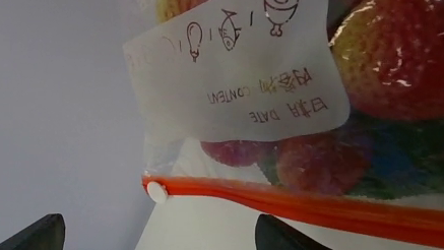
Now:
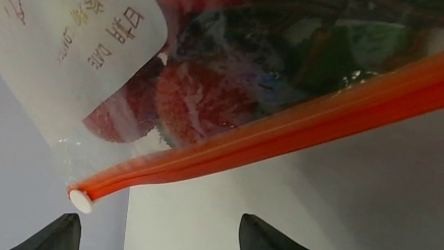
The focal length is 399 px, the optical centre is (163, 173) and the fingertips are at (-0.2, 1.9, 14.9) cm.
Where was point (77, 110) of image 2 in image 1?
[203, 134]
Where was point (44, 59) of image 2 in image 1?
[196, 90]
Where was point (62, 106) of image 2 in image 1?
[185, 124]
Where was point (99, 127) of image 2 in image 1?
[219, 153]
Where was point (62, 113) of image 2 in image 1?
[179, 128]
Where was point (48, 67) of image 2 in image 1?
[196, 97]
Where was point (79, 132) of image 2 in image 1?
[187, 145]
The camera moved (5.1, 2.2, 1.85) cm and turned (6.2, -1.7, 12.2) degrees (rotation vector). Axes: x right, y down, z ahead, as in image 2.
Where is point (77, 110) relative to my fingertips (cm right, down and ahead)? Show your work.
In image 1: (203, 134)
Lens distortion: small
With the camera's turn undone = (203, 134) rotated by (-6.2, 1.7, -12.2) degrees = (210, 168)
Shift in x = 210 − 77 = 133 px
Pixels from centre = 210 − 163 = 47 px
Depth = (focal length × move right − pixels from centre × move ahead) ÷ shift = (399 × 5.1 − 47 × 1.85) ÷ 133 = (2034.9 − 86.95) ÷ 133 = 1947.95 ÷ 133 = 14.6 cm
Right of the camera = (x − centre x) × depth ÷ focal length = (77 − 163) × 14.6 ÷ 399 = -3.1 cm
Down from the camera = (y − centre y) × depth ÷ focal length = (110 − 173) × 14.6 ÷ 399 = -2.3 cm
From the fingertips = (right, down, depth) − fingertips = (-3.1, -2.3, 14.6) − (-0.2, 1.9, 14.9) = (-2.9, -4.2, -0.3) cm
If I closed now, would that point be between the fingertips? no
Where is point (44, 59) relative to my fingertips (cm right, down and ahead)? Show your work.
In image 1: (196, 90)
Lens distortion: small
With the camera's turn undone = (196, 90) rotated by (-6.2, 1.7, -12.2) degrees = (194, 128)
Shift in x = 194 − 44 = 150 px
Pixels from centre = 194 − 163 = 31 px
Depth = (focal length × move right − pixels from centre × move ahead) ÷ shift = (399 × 5.1 − 31 × 1.85) ÷ 150 = (2034.9 − 57.35) ÷ 150 = 1977.55 ÷ 150 = 13.2 cm
Right of the camera = (x − centre x) × depth ÷ focal length = (44 − 163) × 13.2 ÷ 399 = -3.9 cm
Down from the camera = (y − centre y) × depth ÷ focal length = (59 − 173) × 13.2 ÷ 399 = -3.8 cm
From the fingertips = (right, down, depth) − fingertips = (-3.9, -3.8, 13.2) − (-0.2, 1.9, 14.9) = (-3.7, -5.7, -1.7) cm
If I closed now, would that point be between the fingertips? no
